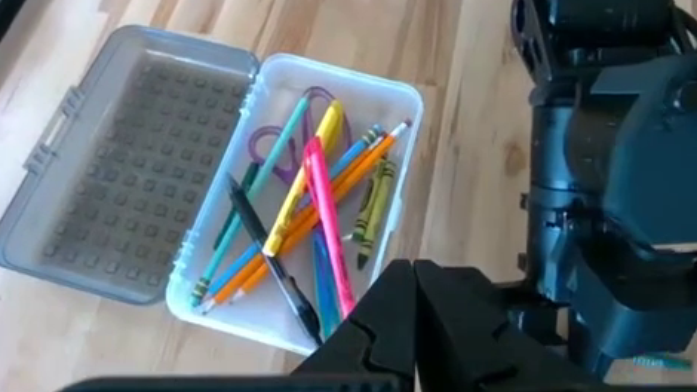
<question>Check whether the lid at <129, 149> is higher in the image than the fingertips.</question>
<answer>Yes</answer>
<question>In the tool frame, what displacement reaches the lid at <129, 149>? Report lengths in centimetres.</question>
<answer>Left by 21.5 centimetres, down by 3.8 centimetres, forward by 29.1 centimetres</answer>
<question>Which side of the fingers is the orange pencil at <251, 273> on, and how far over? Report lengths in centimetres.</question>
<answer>Left by 10.1 centimetres</answer>
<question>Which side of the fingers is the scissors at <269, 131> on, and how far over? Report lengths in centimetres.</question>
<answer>Left by 9.8 centimetres</answer>
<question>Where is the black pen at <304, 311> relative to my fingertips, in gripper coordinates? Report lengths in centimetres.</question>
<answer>Left by 6.0 centimetres, down by 13.2 centimetres, forward by 19.5 centimetres</answer>
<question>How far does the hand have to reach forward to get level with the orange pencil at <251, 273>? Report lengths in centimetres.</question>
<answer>21.2 centimetres</answer>
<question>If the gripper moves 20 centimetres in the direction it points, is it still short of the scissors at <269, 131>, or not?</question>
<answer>Yes</answer>
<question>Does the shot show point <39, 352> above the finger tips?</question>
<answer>No</answer>
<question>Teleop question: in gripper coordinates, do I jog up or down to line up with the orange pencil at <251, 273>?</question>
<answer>Down</answer>
